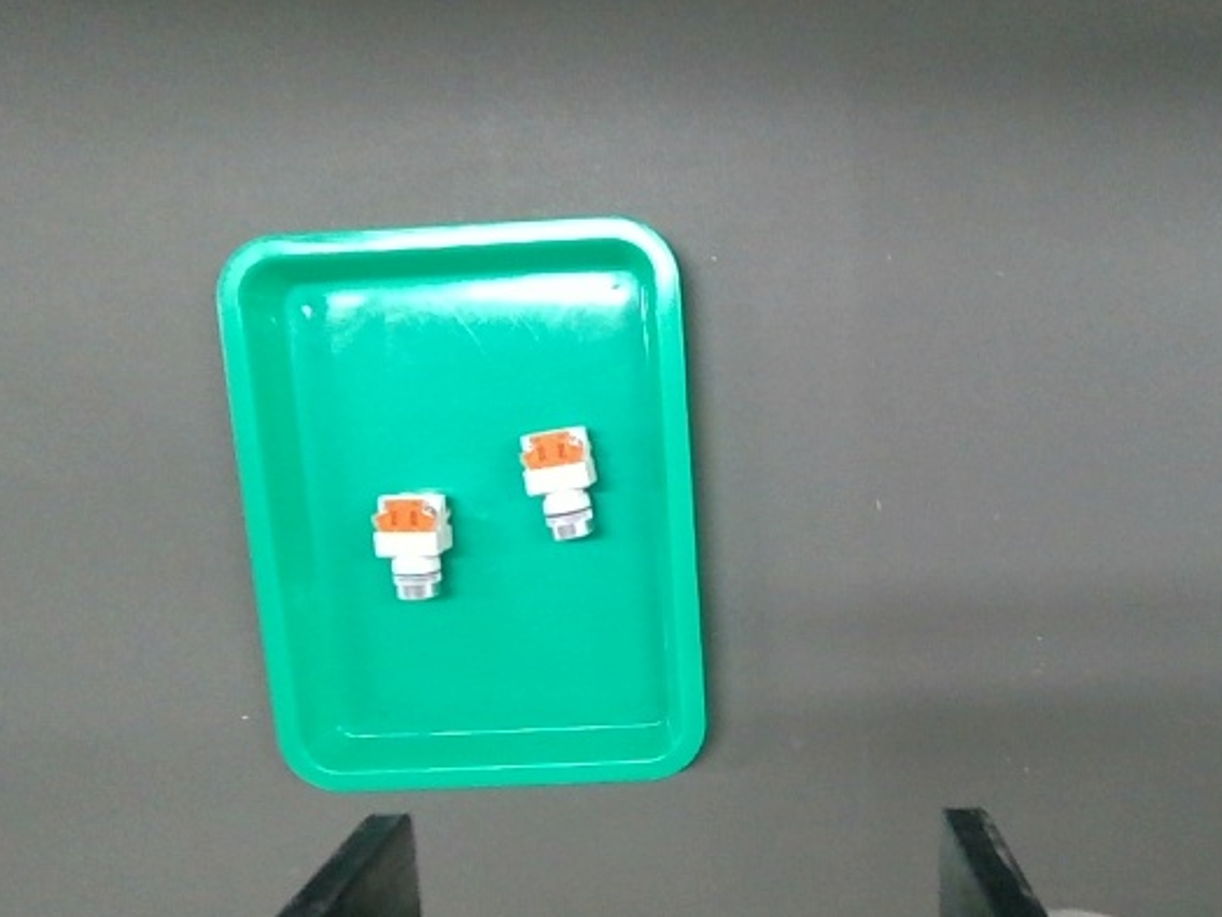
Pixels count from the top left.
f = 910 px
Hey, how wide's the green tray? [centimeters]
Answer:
The span of the green tray from edge to edge is 26.4 cm.
